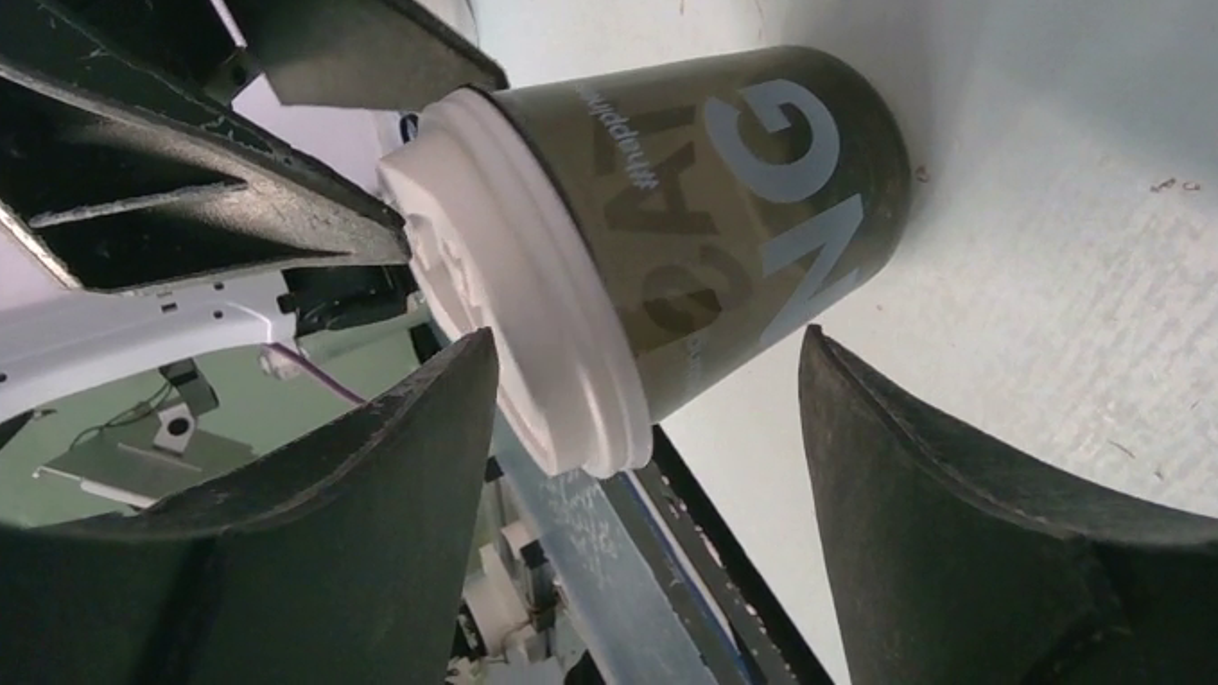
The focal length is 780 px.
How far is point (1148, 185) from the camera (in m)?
0.14
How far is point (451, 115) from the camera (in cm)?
14.6
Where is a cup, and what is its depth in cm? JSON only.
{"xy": [655, 208], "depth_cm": 14.2}
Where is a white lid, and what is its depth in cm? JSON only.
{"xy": [503, 264], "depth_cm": 13.4}
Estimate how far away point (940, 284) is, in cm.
19.5
